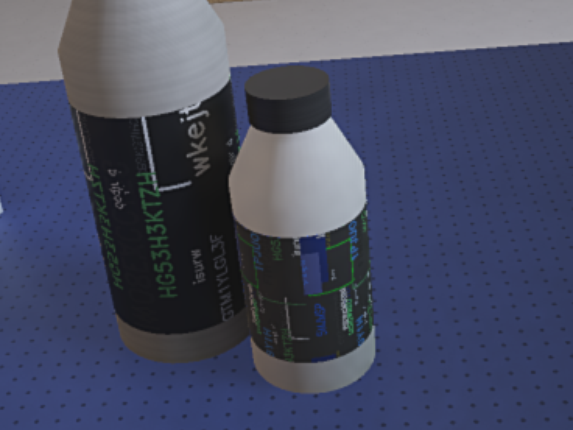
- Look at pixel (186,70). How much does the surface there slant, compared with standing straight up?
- 0 degrees
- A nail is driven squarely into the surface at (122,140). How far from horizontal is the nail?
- 0 degrees
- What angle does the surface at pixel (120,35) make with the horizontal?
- 64 degrees
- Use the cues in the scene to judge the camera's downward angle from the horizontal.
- 31 degrees
